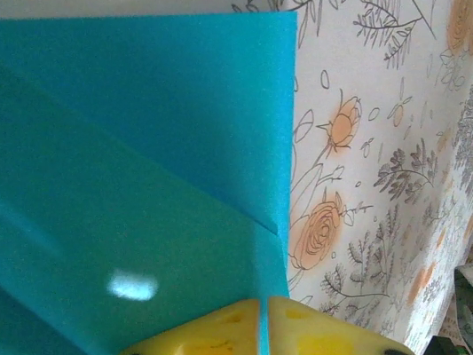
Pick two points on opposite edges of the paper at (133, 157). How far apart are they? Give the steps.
Real span: about 6.0 cm
Opposite edges: (133, 18), (133, 343)
Span in the image = 343 - 18 = 325 px
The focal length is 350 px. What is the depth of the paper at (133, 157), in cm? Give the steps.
Depth = focal length * real span / span in the image = 350 * 6.0 / 325 = 6.5 cm
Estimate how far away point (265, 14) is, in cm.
7.1
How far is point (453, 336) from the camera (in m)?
0.631
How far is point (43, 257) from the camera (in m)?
0.053
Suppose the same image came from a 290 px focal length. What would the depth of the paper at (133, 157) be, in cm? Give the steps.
Depth = focal length * real span / span in the image = 290 * 6.0 / 325 = 5.4 cm
